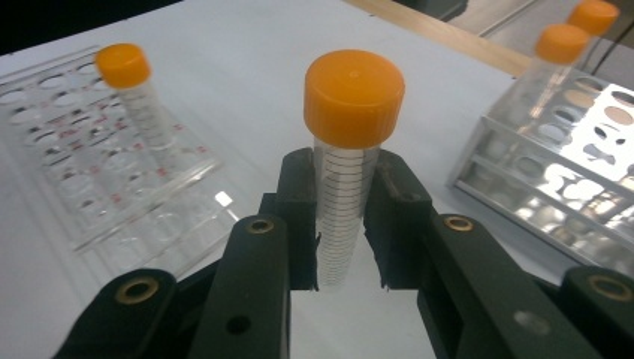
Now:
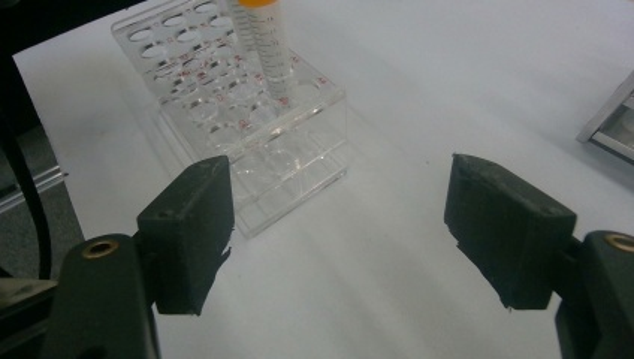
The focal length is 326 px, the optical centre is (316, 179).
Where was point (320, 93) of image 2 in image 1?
[201, 162]
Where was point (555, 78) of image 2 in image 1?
[429, 130]
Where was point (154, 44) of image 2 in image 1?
[27, 107]
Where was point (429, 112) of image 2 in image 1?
hidden
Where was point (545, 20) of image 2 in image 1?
[421, 78]
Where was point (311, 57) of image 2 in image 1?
[213, 111]
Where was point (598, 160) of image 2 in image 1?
[462, 203]
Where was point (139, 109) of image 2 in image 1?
[17, 170]
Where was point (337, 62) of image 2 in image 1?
[238, 115]
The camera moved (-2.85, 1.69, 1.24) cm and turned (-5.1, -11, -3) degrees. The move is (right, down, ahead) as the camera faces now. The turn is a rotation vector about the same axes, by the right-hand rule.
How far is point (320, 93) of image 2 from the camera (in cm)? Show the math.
In image 1: (201, 162)
Lens distortion: small
Corrected for the turn = (201, 162) rotated by (5.1, 11, 3) degrees = (269, 130)
Shift in x = 269 − 320 = -51 px
Pixels from centre = 269 − 316 = -47 px
Depth = (focal length × move right − pixels from centre × move ahead) / shift = (326 × (-2.85) − (-47) × 1.24) / (-51) = (-929.1 − (-58.28)) / (-51) = -870.82 / (-51) = 17.1 cm
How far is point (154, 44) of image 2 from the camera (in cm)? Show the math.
In image 1: (27, 107)
Lens distortion: small
Corrected for the turn = (27, 107) rotated by (5.1, 11, 3) degrees = (123, 76)
Shift in y = 76 − 44 = 32 px
Pixels from centre = 76 − 179 = -103 px
Depth = (focal length × move down − pixels from centre × move ahead) / shift = (326 × 1.69 − (-103) × 1.24) / 32 = (550.94 − (-127.72)) / 32 = 678.66 / 32 = 21.2 cm
